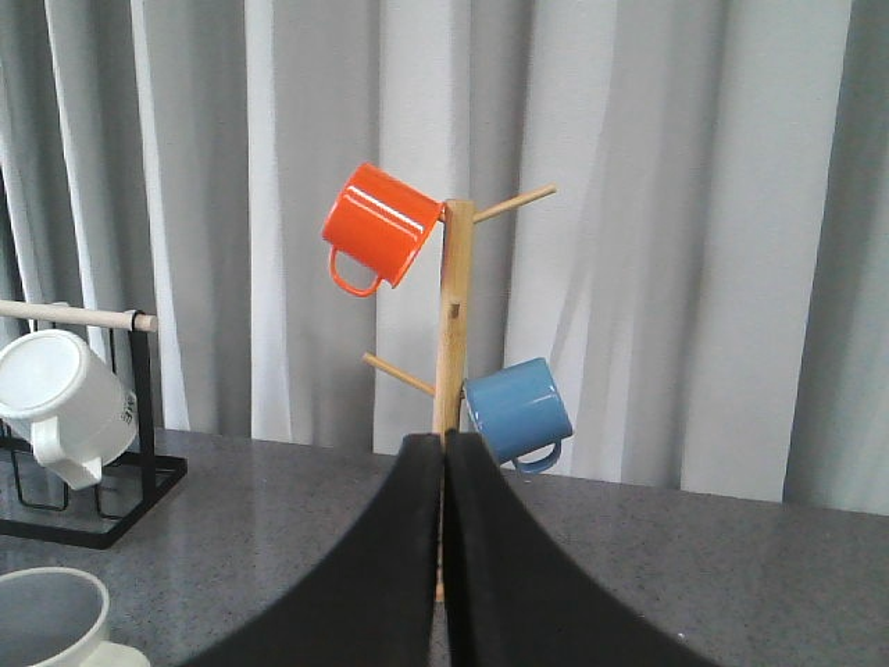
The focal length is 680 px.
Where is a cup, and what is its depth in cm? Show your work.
Location: (381, 221)
Endpoints: (329, 211), (413, 257)
Span in pixels = √((413 - 329)² + (257 - 211)²) = 96 px
Actual span ≈ 6.8 cm
Distance from the camera = focal length · actual span / span in pixels = 680 · 6.8 / 96 = 48.2 cm
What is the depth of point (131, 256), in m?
0.759
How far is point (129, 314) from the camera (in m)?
0.570
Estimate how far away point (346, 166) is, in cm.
68.5
